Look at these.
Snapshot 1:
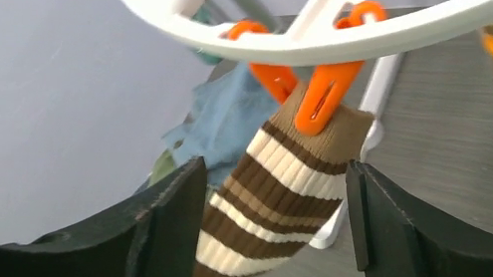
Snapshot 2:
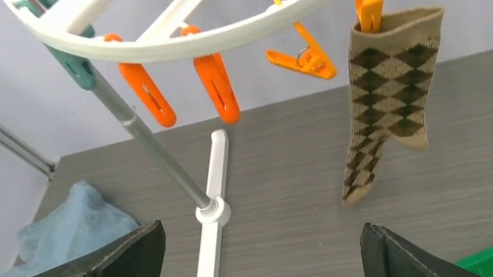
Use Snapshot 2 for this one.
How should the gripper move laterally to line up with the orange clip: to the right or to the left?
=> right
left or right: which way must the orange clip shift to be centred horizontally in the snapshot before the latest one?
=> left
